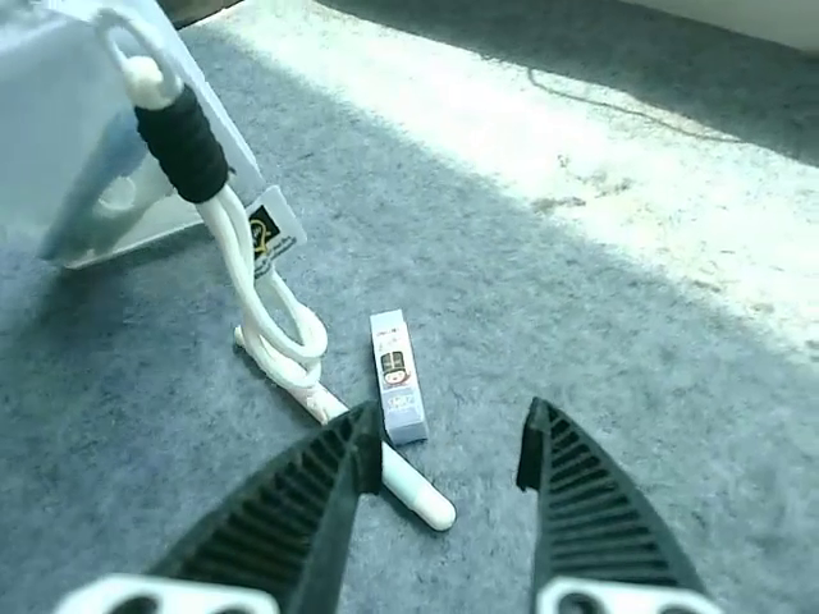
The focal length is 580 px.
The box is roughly 1.7 centimetres across.
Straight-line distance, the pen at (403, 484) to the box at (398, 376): 4.7 centimetres.
